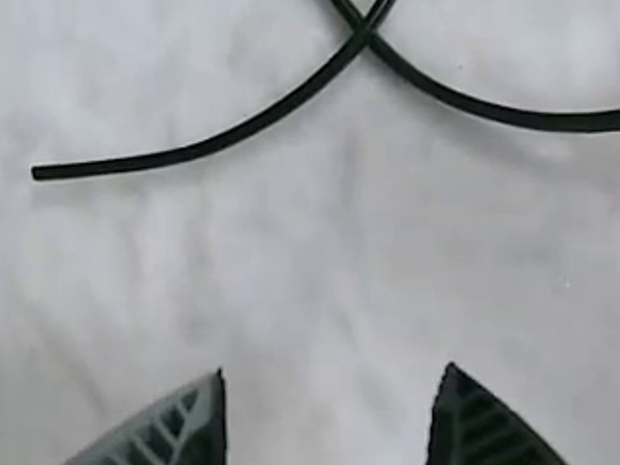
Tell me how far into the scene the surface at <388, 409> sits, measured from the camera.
15.7 centimeters.

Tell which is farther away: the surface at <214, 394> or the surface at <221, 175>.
The surface at <221, 175>.

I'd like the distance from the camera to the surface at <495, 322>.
15.6 centimeters.

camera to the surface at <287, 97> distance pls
16.4 centimeters.

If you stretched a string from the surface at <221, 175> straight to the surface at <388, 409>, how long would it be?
5.3 centimeters.

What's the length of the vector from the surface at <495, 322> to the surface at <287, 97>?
5.5 centimeters.

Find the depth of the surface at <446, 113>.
16.3 centimeters.

